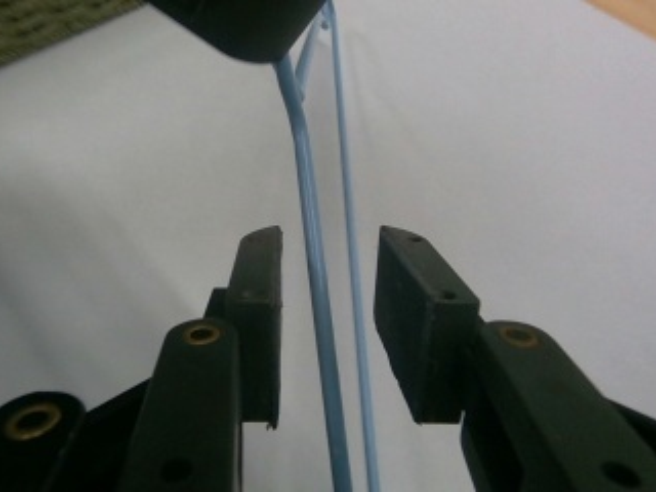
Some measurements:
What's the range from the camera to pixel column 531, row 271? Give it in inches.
9.6 in or so.
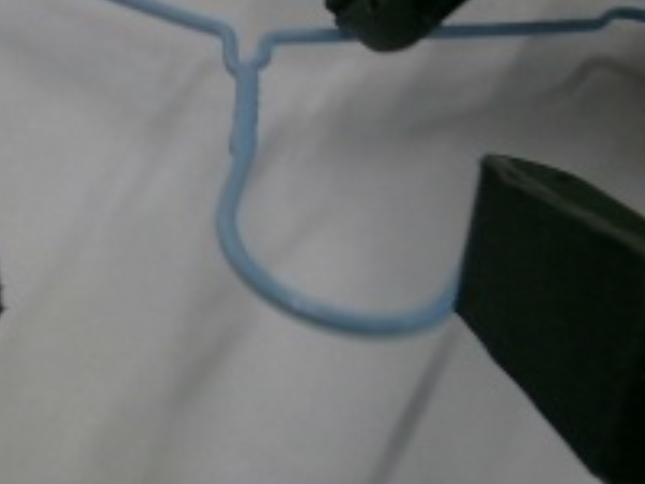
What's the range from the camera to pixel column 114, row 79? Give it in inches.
8.3 in or so.
